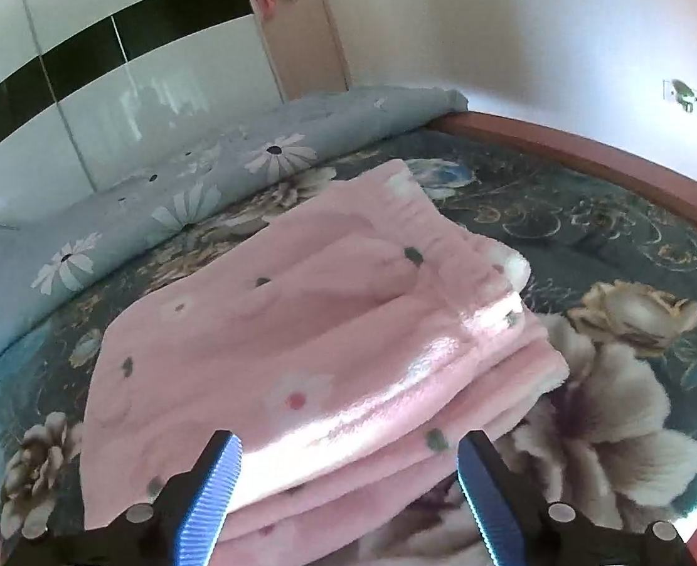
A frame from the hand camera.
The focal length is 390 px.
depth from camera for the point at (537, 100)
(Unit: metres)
The range from the camera to the point at (537, 100) is 1.622m.
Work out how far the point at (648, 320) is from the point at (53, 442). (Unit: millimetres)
The actual distance between the point at (648, 320) and the point at (53, 442) is close to 561mm.
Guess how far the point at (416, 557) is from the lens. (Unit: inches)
Along the camera's viewing axis, the point at (416, 557) is 6.2in out.
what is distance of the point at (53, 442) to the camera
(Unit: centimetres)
The distance between the lens and the point at (53, 442) is 28.7cm.
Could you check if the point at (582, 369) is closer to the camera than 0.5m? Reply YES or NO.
YES
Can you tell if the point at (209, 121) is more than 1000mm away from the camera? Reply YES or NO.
YES
